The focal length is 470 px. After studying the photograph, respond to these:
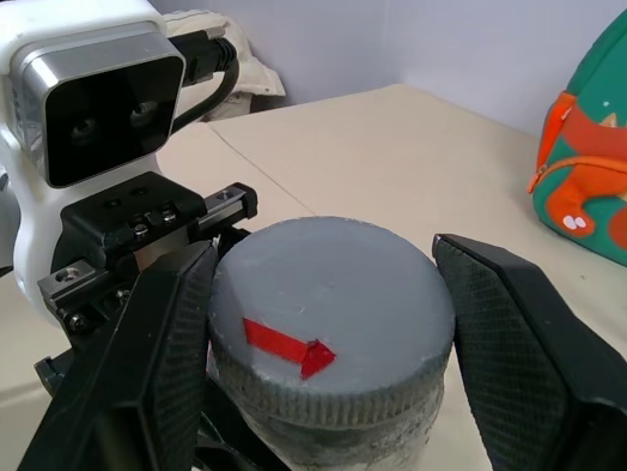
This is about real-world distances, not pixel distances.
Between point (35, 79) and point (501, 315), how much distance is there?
0.380 feet

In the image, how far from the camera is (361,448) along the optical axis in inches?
3.49

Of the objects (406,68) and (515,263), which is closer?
(515,263)

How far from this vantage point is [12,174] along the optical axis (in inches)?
5.71

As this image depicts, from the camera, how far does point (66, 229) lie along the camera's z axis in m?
0.15

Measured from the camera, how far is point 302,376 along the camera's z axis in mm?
79

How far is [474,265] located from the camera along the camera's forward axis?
8.7cm

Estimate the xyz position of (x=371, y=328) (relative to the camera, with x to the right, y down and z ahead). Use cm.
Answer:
(1.0, 1.6, 8.6)

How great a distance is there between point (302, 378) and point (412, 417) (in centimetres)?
2.4

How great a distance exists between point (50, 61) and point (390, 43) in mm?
878

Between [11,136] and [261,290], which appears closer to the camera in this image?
[261,290]

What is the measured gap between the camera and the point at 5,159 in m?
0.14

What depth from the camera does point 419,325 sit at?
3.42 inches

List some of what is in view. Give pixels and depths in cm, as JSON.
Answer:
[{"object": "grey ribbed lid", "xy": [332, 303], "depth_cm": 9.0}]

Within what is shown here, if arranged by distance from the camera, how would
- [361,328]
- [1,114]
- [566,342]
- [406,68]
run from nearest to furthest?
[566,342] < [361,328] < [1,114] < [406,68]

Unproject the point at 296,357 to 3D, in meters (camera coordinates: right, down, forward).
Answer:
(-0.003, 0.021, 0.082)

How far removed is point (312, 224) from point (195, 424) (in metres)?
0.05

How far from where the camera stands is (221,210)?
17.4 cm
